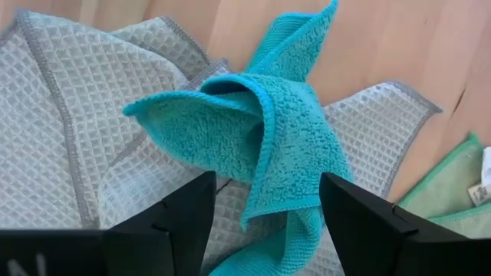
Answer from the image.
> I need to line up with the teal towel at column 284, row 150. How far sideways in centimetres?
Close to 0.9 cm right.
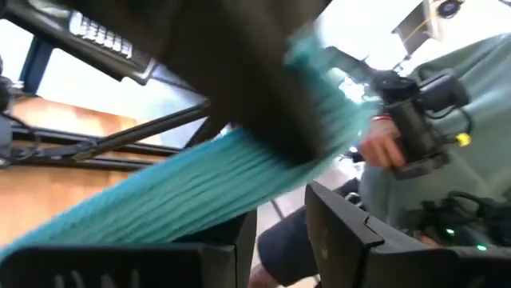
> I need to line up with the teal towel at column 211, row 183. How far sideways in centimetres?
Close to 2.1 cm left.
